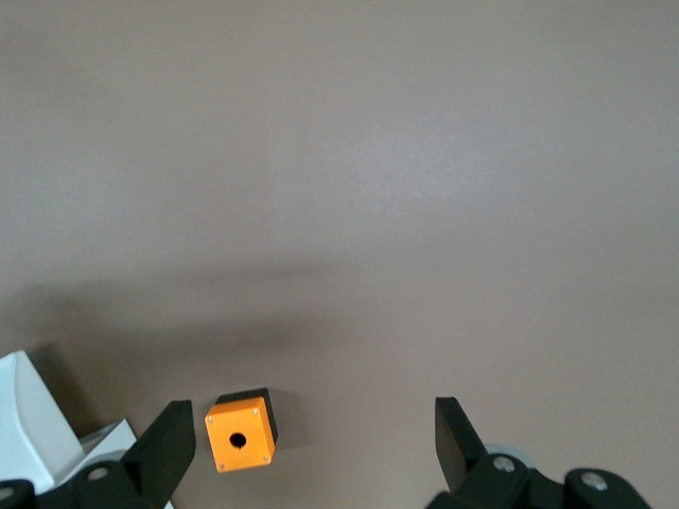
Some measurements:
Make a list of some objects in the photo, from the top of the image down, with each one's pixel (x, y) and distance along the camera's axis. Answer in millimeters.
1. orange cube: [242, 431]; 522 mm
2. white plastic object: [38, 445]; 454 mm

